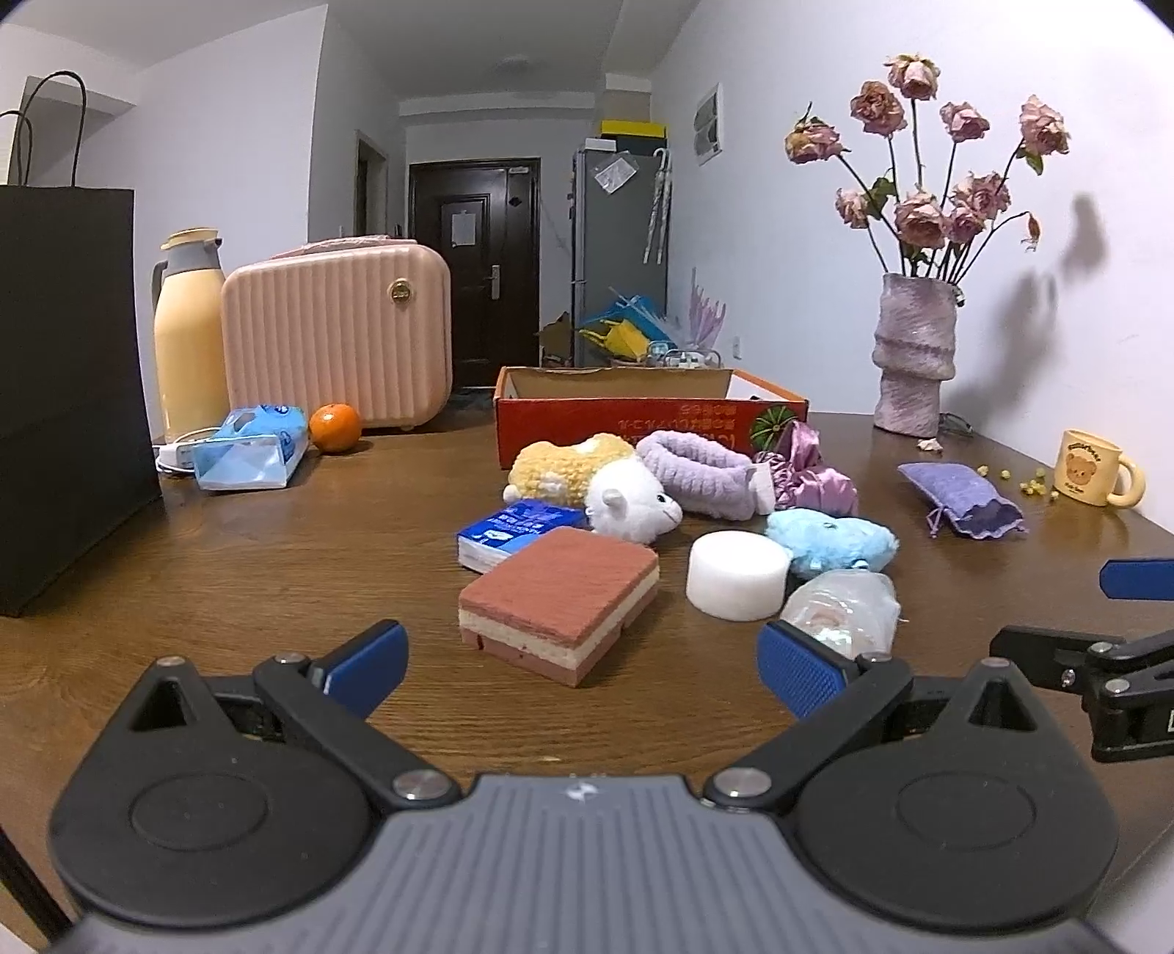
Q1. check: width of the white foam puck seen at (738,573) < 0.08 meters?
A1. Yep

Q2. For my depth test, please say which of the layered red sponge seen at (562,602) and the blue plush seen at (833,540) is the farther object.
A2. Between the layered red sponge seen at (562,602) and the blue plush seen at (833,540), the one lying at greater depth is the blue plush.

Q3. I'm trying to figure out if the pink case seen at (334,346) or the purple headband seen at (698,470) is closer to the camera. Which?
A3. Comparing the pink case seen at (334,346) with the purple headband seen at (698,470), the nearer to the camera is the purple headband.

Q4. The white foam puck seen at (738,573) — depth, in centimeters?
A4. The white foam puck seen at (738,573) is at a depth of 28.8 centimeters.

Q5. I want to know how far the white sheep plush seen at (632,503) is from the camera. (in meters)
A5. The white sheep plush seen at (632,503) appears at a camera distance of 0.361 meters.

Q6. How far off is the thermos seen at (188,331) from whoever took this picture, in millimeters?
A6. The distance from the camera to the thermos seen at (188,331) is 574 millimeters.

